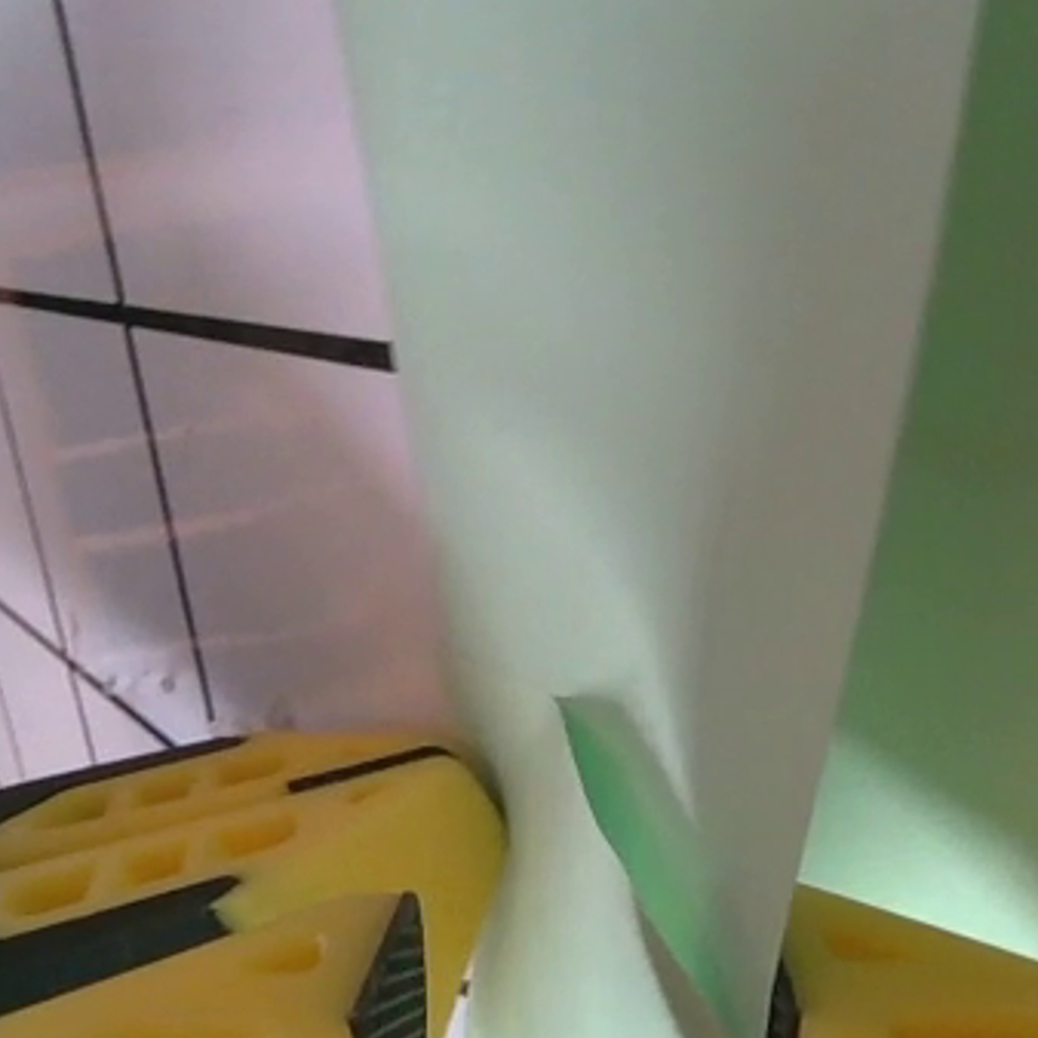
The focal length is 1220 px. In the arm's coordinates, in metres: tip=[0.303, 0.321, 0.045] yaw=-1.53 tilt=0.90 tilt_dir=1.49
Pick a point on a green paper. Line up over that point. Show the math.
Green paper: pixel (1021, 649)
Spot straight below the gripper: (844, 791)
Gap right in the picture ≈ 0.016 m
Gap up in the picture ≈ 0.021 m
Picture right, in the arm's axes = (cos(yaw), sin(yaw)) = (cos(-1.53), sin(-1.53)) = (0.041, -0.999)
Picture up, in the arm's axes = (-sin(yaw), cos(yaw)) = (0.999, 0.041)
Move = gap right × picture right + gap up × picture up = 0.016 × (0.041, -0.999) + 0.021 × (0.999, 0.041) = (0.022, -0.015) m
Goal = tip + move = (0.303, 0.321) + (0.022, -0.015) = (0.325, 0.306) m
Distance to move = √(0.022² + (-0.015)²) = 0.027 m
Already lined up (within 0.02 m)? 0.027 ≥ 0.02, so no
